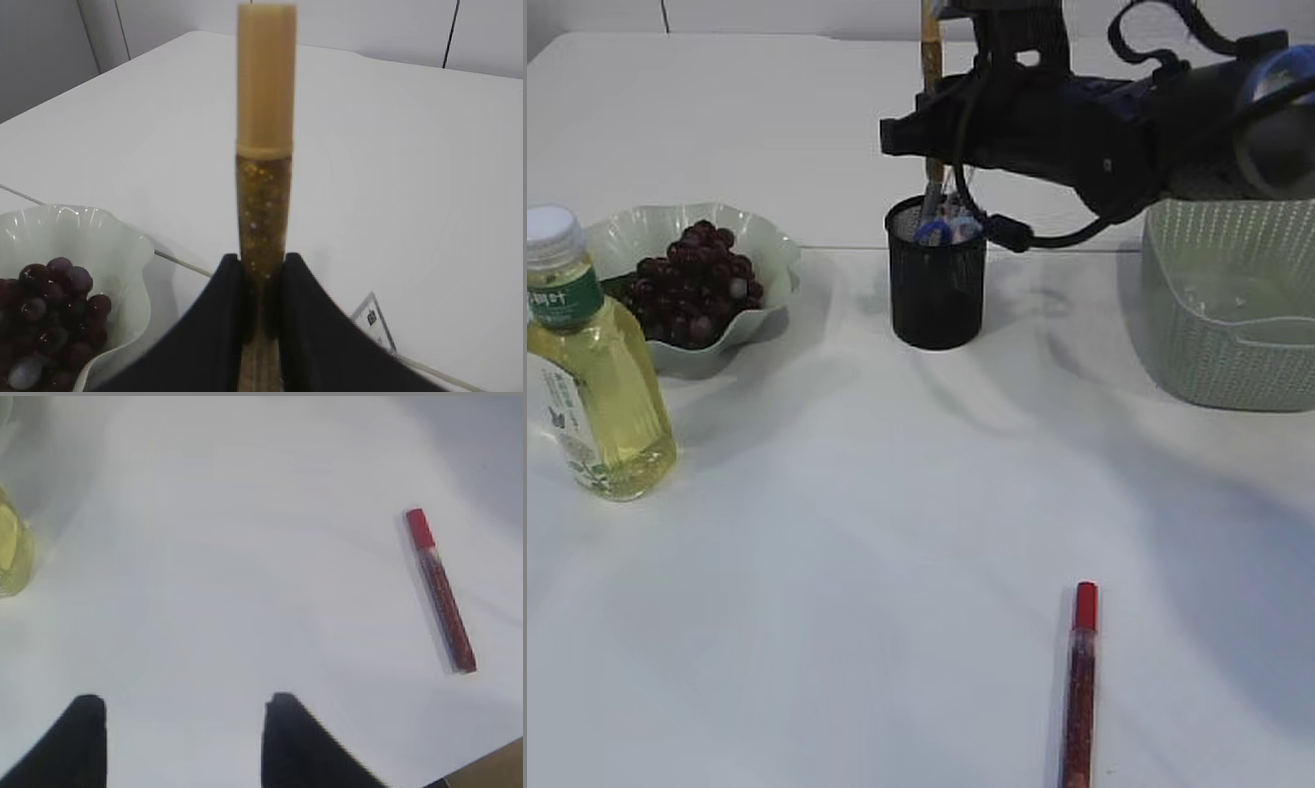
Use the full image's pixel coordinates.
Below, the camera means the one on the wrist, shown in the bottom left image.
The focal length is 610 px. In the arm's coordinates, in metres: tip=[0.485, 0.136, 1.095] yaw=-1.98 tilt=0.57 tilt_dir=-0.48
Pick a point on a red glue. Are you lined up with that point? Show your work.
Red glue: at (442, 609)
Going straight down, the gripper lands at: (156, 710)
Error right in the picture ≈ 0.217 m
Error up in the picture ≈ 0.078 m
Picture right, in the arm's axes = (cos(yaw), sin(yaw)) = (cos(-1.98), sin(-1.98)) = (-0.398, -0.917)
Picture up, in the arm's axes = (-sin(yaw), cos(yaw)) = (0.917, -0.398)
Move = error right * picture right + error up * picture up = 0.217 * (-0.398, -0.917) + 0.078 * (0.917, -0.398) = (-0.015, -0.230) m
Target = tip + move = (0.485, 0.136) + (-0.015, -0.230) = (0.470, -0.094) m
Length of the move = sqrt((-0.015)^2 + (-0.230)^2) = 0.230 m
Lined up (within 0.02 m)? 0.230 >= 0.02, so no
